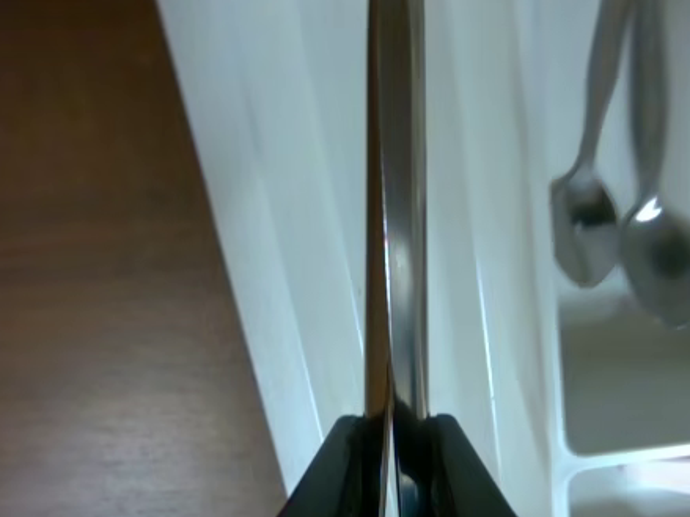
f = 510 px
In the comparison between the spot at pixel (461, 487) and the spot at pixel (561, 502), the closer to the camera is the spot at pixel (461, 487).
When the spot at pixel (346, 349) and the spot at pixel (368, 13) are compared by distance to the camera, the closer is the spot at pixel (368, 13).
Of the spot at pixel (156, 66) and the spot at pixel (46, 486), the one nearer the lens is the spot at pixel (156, 66).
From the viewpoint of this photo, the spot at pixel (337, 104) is 18.6 cm away.
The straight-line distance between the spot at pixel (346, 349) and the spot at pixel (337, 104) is 9.8 cm.
